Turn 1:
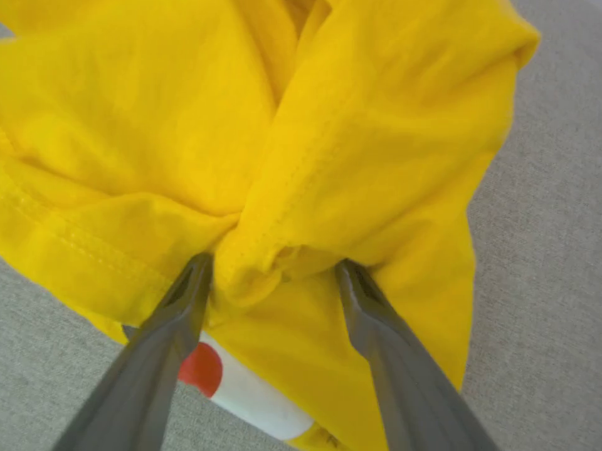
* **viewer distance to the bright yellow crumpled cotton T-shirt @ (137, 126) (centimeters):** 10.5
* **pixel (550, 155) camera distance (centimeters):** 17.3
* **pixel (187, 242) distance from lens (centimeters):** 10.3
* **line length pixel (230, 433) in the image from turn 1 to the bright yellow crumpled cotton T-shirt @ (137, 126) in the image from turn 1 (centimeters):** 12.6
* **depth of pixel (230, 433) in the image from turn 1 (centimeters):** 12.6
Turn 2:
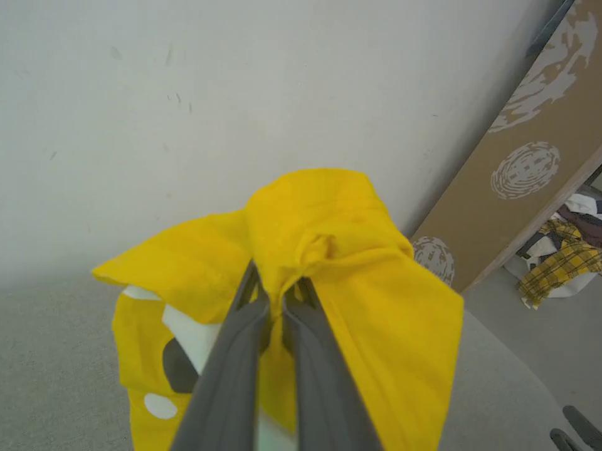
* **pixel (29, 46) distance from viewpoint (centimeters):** 29.0
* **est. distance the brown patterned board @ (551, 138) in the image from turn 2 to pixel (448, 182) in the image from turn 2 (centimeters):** 34.0
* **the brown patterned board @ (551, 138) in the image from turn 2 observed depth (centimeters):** 64.9
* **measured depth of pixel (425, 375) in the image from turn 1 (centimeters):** 6.3
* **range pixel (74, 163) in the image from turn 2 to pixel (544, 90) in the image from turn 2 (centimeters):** 88.0
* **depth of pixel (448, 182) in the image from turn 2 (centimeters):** 97.9
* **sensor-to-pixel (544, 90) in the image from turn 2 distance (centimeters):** 64.7
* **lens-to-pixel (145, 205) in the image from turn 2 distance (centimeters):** 49.2
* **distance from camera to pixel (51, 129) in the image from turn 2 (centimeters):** 35.2
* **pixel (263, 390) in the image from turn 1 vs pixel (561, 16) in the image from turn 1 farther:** pixel (561, 16) in the image from turn 1
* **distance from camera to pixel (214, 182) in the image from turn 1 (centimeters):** 10.6
